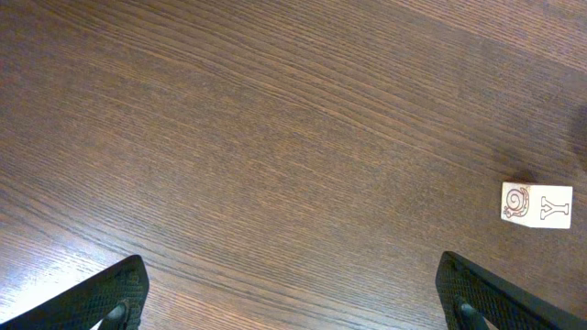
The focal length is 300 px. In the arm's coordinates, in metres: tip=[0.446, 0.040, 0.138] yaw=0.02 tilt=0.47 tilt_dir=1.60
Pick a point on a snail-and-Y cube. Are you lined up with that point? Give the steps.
Snail-and-Y cube: at (537, 203)
Where the gripper would land: (293, 209)
Error right in the image ≈ 0.173 m
Error up in the image ≈ 0.009 m
Image right, in the arm's axes = (cos(yaw), sin(yaw)) = (cos(0.02), sin(0.02)) = (1.000, 0.020)
Image up, in the arm's axes = (-sin(yaw), cos(yaw)) = (-0.020, 1.000)
Move = error right × image right + error up × image up = 0.173 × (1.000, 0.020) + 0.009 × (-0.020, 1.000) = (0.173, 0.012) m
Goal = tip + move = (0.446, 0.040) + (0.173, 0.012) = (0.619, 0.052) m
Length of the move = √(0.173² + 0.012²) = 0.173 m
Lined up (within 0.02 m)? 0.173 ≥ 0.02, so no
